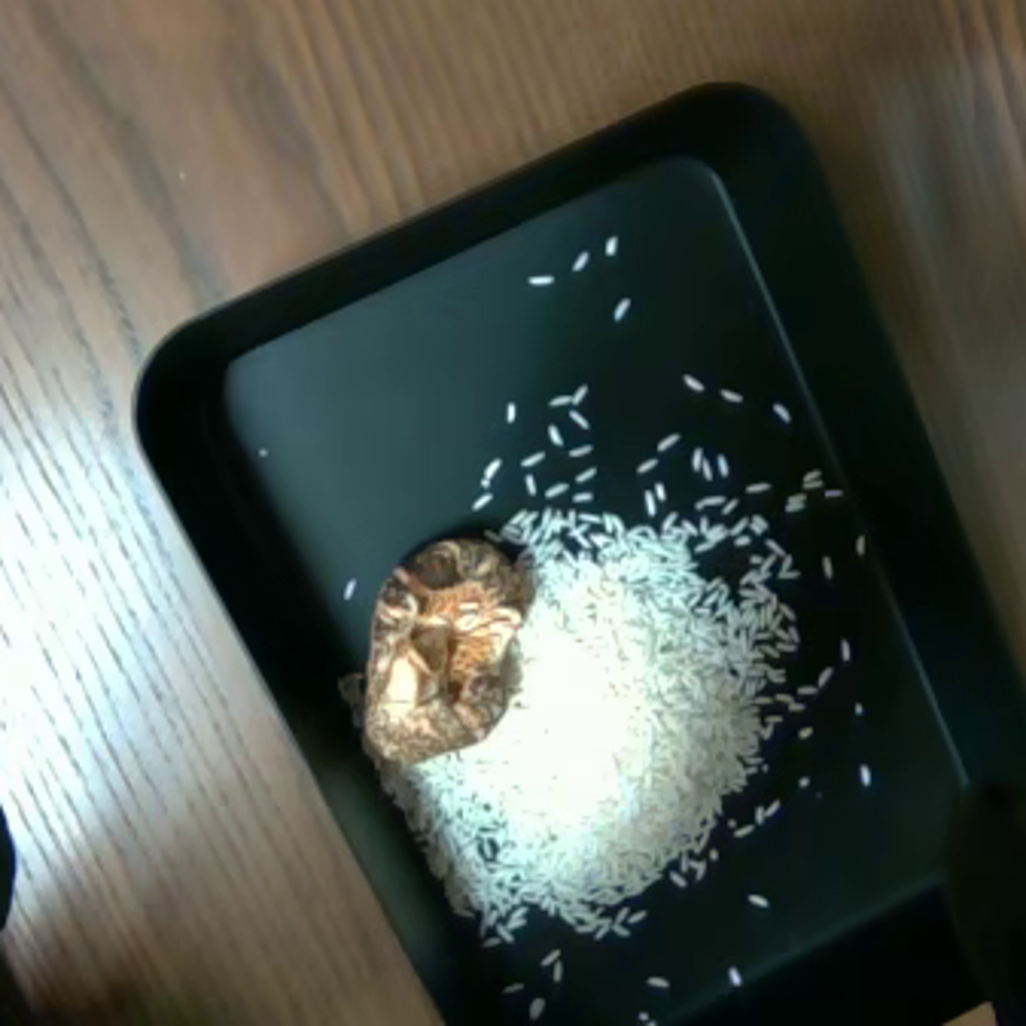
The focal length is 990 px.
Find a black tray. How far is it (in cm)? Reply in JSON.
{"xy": [327, 391], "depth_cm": 28.4}
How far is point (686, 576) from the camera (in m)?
0.301
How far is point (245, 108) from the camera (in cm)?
27.6
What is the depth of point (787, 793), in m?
0.313
